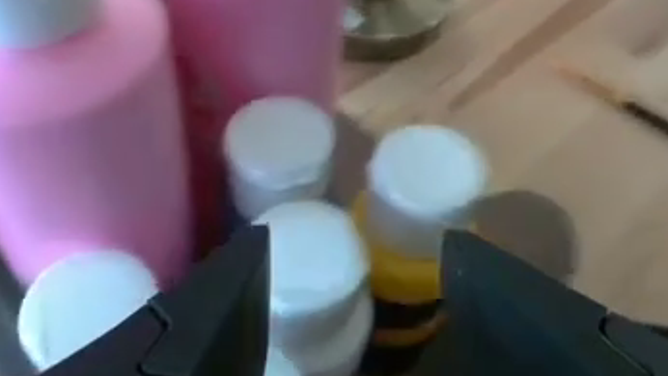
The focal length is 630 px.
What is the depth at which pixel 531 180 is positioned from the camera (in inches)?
11.22

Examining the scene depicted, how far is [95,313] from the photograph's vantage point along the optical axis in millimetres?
120

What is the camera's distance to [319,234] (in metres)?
0.133

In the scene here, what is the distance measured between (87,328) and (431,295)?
80 mm

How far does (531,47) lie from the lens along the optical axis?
34.6 cm

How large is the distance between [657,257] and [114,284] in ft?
0.737

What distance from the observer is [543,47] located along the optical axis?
34.7cm

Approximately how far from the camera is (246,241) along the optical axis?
0.098m

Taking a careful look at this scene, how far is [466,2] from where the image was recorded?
0.368 metres

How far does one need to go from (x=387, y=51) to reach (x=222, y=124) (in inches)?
6.77

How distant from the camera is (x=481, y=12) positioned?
1.191 ft

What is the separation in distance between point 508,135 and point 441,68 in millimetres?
54

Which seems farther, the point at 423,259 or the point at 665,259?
the point at 665,259

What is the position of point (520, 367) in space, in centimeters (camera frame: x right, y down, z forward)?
(2.2, 2.2, 7.8)

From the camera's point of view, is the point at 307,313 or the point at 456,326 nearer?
the point at 456,326

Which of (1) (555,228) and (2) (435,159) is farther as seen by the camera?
(1) (555,228)

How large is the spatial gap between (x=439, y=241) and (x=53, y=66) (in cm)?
9.1

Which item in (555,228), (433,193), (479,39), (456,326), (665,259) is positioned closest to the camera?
(456,326)

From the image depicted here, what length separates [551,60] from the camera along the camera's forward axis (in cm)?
34.0

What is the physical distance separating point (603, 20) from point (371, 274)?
0.933 feet

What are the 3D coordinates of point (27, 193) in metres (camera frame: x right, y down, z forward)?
(-0.059, 0.001, 0.118)

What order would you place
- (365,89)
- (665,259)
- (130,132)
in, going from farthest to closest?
(365,89) → (665,259) → (130,132)

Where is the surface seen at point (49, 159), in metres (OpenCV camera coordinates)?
(-0.052, -0.005, 0.112)
